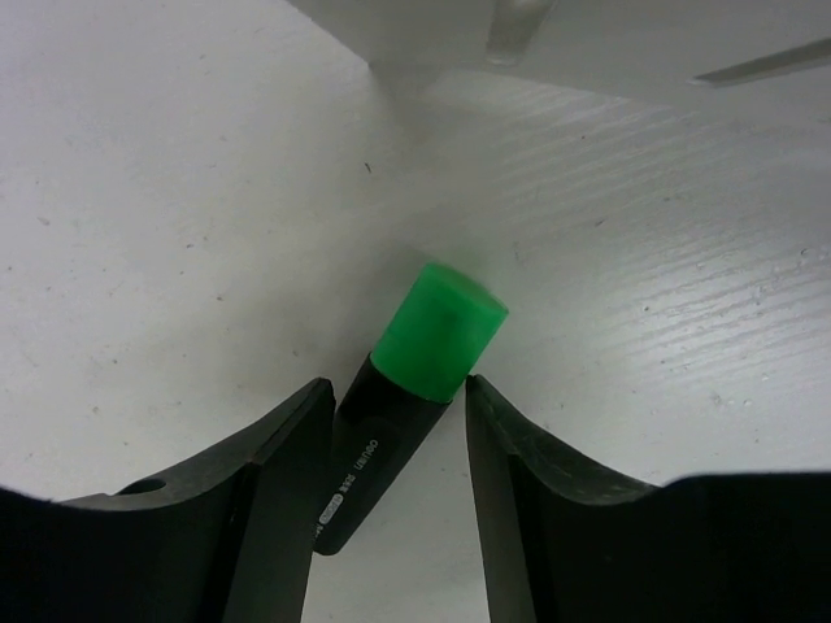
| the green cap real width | 0.025 metres |
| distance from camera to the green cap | 0.130 metres |
